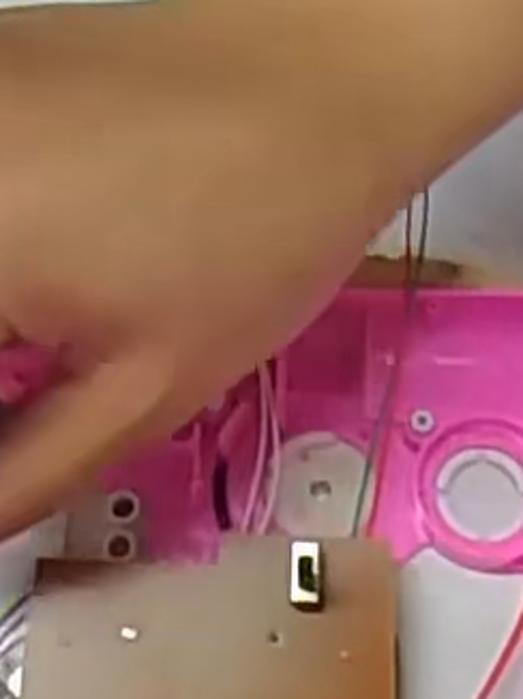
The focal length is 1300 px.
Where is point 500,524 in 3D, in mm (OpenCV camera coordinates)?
(50, 36, 280)

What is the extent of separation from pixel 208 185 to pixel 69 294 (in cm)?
2.8

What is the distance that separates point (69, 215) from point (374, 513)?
0.380ft

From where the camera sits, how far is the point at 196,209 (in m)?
0.203

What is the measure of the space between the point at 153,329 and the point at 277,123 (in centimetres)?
3.9

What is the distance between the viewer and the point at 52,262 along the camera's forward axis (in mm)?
196

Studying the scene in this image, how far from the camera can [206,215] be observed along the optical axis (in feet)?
0.669

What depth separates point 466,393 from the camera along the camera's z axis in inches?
11.29

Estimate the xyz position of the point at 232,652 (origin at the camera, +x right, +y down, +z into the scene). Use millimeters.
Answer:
(-6, 59, 262)

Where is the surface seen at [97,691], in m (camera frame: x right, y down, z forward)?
(-0.032, 0.067, 0.261)

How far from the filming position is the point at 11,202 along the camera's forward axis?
19.3 centimetres

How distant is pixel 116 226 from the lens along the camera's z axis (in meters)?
0.198

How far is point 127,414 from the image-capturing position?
0.219 metres

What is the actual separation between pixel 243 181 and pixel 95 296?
0.030 meters

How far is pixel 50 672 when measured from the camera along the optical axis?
0.862ft

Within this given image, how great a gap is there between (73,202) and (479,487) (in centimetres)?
12.6

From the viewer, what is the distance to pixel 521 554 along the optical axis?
27.3 centimetres

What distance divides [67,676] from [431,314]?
0.354 feet
